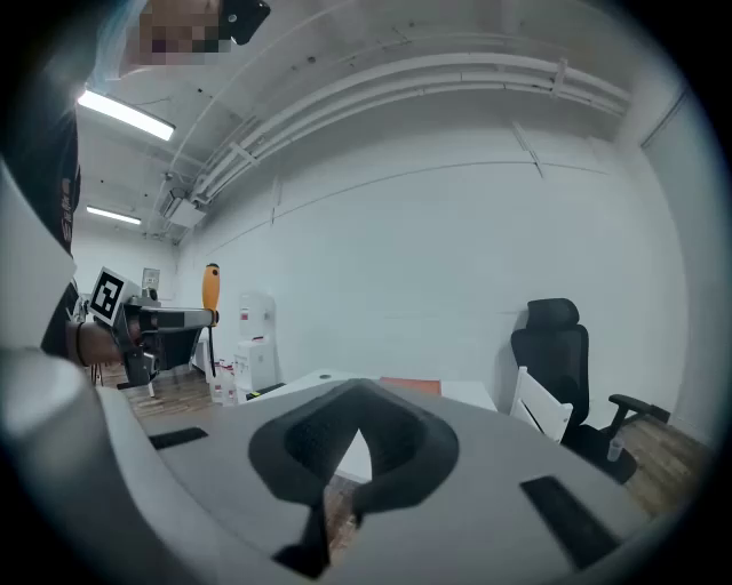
[request] What's the depth to point (415, 331)? Use centimeters.
[reply] 106.6
[request] How far away from the viewer does the screwdriver at (211, 288) sit? Use centimeters.
[reply] 21.2
[request] What distance is point (403, 351) from the camera at? Use centimeters.
[reply] 108.3
[request] Looking at this photo, what's the depth of point (410, 171)? Use centimeters.
[reply] 115.2
[request] Verify: point (356, 238) has smaller depth from the camera than point (229, 312).
[reply] yes
[request] Which is closer to the camera if you compare point (474, 373) and point (286, 251)?
[reply] point (474, 373)
